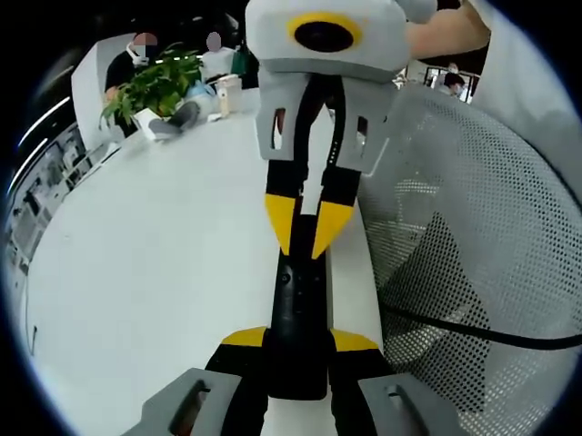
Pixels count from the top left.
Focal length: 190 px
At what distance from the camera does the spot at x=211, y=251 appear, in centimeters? 17.1 centimeters
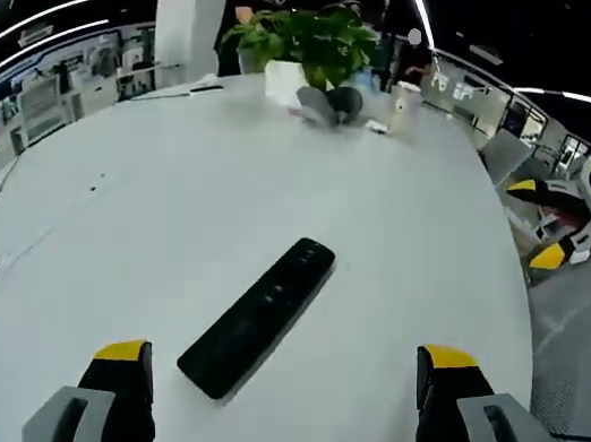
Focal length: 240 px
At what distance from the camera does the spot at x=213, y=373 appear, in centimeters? 12.0 centimeters
